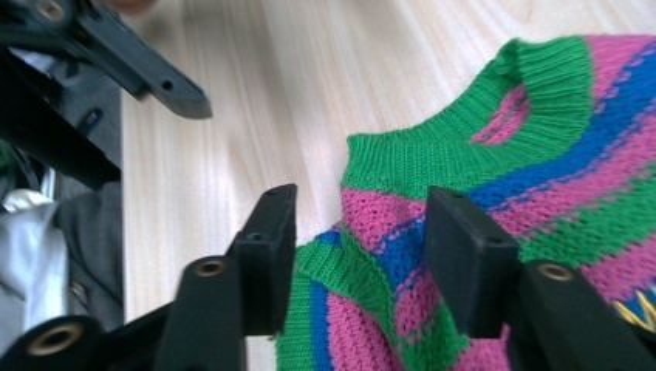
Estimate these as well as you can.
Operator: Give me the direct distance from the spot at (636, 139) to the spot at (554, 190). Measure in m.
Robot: 0.039 meters
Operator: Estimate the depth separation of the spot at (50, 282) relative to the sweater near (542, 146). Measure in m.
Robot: 0.121 meters
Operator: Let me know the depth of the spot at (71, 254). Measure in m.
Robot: 0.288 meters
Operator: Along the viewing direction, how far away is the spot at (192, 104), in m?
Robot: 0.100 meters
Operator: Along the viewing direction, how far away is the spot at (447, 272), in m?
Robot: 0.080 meters
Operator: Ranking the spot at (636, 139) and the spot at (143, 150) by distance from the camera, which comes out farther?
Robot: the spot at (143, 150)
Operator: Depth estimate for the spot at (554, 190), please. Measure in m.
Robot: 0.118 meters
